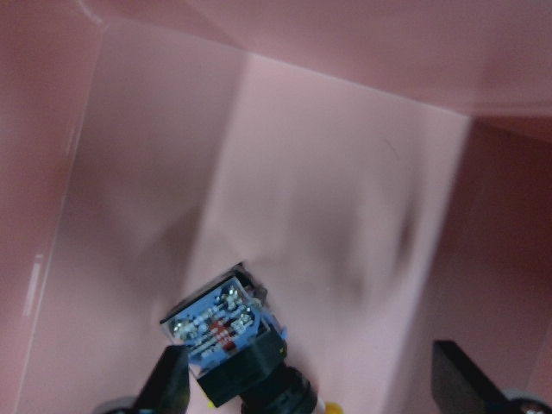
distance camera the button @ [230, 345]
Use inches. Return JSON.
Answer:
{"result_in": 5.7}
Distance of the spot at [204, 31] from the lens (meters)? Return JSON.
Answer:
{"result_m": 0.157}
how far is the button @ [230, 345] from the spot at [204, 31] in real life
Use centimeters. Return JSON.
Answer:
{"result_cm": 12.0}
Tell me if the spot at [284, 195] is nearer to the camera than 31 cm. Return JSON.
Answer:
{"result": true}
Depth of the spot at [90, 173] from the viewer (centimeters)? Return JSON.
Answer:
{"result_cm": 16.8}
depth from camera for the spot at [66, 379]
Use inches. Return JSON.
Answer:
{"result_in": 6.9}
